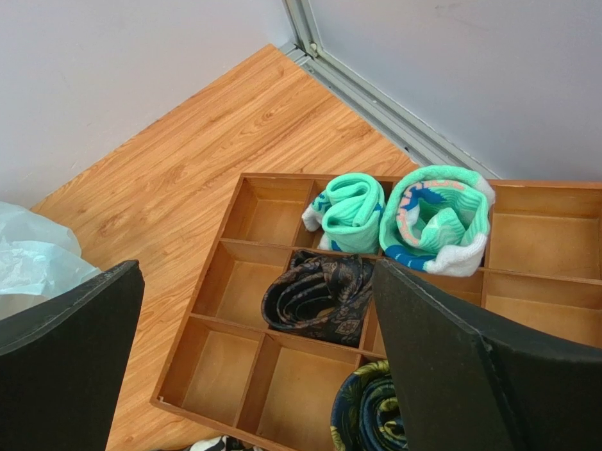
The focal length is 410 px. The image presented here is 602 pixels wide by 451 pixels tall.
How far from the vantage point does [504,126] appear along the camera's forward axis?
0.414 m

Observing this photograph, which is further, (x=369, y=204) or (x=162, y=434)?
(x=162, y=434)

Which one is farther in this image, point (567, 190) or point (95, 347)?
point (567, 190)

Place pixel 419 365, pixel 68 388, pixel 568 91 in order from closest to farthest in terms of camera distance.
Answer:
1. pixel 68 388
2. pixel 419 365
3. pixel 568 91

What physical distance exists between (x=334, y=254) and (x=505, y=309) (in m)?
0.140

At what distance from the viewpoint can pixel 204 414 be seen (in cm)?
37.9

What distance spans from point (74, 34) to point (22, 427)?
597 mm

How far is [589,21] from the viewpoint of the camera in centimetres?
27.5

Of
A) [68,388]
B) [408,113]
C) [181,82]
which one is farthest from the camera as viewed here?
[181,82]

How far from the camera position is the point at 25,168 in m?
0.600

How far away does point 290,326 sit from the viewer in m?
0.343

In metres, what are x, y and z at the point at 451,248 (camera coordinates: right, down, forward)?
(0.107, 0.016, 0.310)

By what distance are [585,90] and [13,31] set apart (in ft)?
1.999

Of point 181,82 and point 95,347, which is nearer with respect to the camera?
point 95,347

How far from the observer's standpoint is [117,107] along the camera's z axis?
0.618 meters

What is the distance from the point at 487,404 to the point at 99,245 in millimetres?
568

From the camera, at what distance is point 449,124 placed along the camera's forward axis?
49.7 cm

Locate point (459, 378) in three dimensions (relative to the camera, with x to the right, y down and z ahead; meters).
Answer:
(0.032, 0.032, 0.088)

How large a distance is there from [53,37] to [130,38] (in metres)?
0.101

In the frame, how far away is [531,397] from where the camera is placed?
0.066 meters

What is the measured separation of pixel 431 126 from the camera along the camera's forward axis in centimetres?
53.4

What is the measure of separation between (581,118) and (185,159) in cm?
45.8

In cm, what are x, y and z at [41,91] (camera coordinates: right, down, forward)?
(-36.7, -18.9, 54.5)
